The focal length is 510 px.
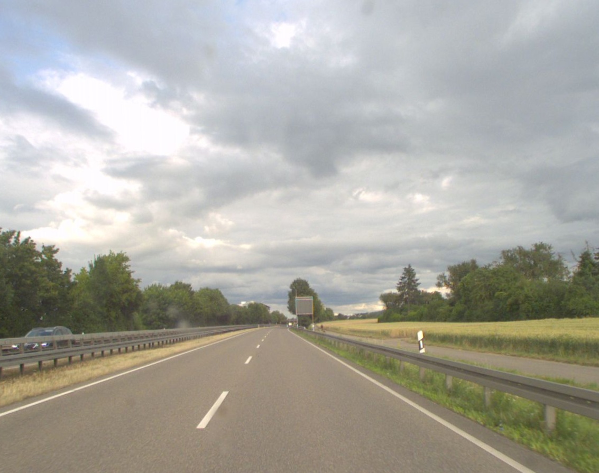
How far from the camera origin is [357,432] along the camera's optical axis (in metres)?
6.77

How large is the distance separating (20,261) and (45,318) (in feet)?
20.2

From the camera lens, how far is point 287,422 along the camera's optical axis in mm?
7485

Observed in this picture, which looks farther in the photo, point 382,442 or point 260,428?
point 260,428

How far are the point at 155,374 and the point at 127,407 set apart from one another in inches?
250

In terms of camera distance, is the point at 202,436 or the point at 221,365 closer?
the point at 202,436

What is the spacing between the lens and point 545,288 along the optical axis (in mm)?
72514

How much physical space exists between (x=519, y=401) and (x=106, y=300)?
58.3 metres

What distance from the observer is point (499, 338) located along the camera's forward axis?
29.3 metres

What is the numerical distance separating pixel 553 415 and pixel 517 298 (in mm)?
75329

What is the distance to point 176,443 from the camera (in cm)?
624

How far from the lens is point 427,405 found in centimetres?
895

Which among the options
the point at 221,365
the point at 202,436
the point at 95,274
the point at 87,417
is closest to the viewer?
the point at 202,436

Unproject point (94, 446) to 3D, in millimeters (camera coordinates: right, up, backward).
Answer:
(-2591, -2575, -5953)

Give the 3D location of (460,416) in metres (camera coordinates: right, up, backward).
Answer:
(2.51, -2.81, -7.94)

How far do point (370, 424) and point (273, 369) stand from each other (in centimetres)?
933

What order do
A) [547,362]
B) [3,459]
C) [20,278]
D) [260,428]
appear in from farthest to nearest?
[20,278] > [547,362] > [260,428] > [3,459]

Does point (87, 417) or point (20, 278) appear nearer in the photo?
point (87, 417)

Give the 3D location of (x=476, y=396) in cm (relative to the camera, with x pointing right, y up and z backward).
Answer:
(304, -275, -882)

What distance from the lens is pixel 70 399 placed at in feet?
32.4

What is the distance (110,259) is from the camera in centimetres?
6342

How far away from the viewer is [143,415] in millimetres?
8034

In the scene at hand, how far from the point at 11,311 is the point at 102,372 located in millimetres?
29040
